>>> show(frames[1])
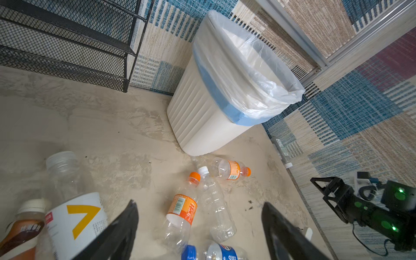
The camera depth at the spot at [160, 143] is 0.419 m.
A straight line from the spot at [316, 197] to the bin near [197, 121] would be 0.711 m long.
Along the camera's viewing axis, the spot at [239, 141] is 0.633 m out.
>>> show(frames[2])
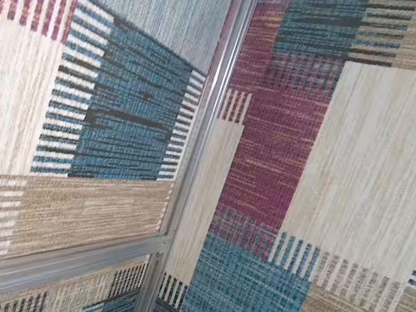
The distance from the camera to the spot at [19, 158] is 0.390 m.
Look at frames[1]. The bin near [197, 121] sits 0.355 m from the camera.
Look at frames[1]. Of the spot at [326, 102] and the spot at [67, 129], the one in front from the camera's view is the spot at [67, 129].
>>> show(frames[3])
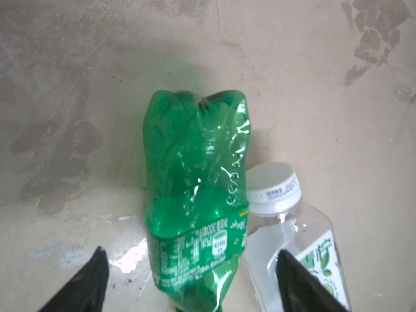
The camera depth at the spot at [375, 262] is 0.253 m.
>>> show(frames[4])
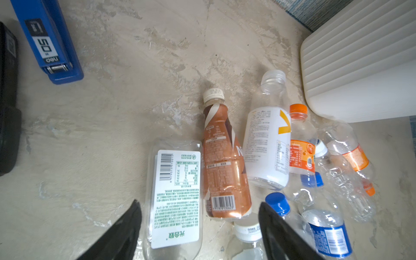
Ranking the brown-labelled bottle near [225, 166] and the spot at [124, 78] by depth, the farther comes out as the spot at [124, 78].
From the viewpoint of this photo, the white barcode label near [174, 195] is 0.164 m away.
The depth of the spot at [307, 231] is 0.241 m.
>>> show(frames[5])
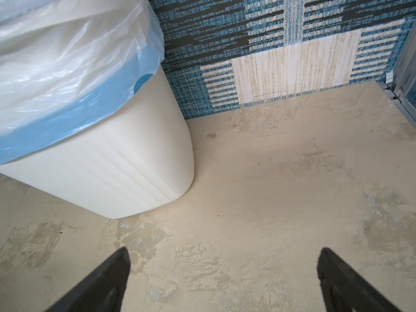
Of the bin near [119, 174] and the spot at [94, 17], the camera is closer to the spot at [94, 17].
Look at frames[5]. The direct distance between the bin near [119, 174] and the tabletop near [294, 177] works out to 0.272 m.
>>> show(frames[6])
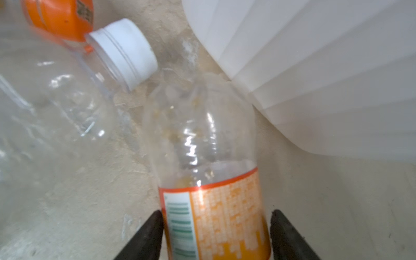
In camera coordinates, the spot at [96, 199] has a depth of 0.115 m.
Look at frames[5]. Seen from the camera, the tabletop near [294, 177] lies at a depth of 0.323 m.
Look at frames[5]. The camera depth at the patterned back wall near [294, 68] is 0.402 m.
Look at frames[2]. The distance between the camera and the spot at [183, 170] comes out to 0.782 m.
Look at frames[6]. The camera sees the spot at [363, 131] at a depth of 0.085 m.
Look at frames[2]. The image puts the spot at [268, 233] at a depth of 0.729 m.
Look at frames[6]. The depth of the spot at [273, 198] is 0.149 m.
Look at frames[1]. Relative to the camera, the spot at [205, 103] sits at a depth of 0.324 m.
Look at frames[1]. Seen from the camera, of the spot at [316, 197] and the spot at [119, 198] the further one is the spot at [316, 197].
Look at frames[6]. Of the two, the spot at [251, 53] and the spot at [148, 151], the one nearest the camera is the spot at [251, 53].
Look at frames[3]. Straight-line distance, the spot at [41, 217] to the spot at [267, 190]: 0.141 m.
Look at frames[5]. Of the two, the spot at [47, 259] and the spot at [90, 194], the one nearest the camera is the spot at [90, 194].
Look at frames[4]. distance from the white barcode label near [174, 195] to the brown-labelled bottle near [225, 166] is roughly 0.066 m
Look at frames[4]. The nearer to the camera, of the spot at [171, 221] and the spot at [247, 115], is the spot at [171, 221].
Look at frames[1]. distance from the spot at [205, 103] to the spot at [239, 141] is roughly 0.364 m
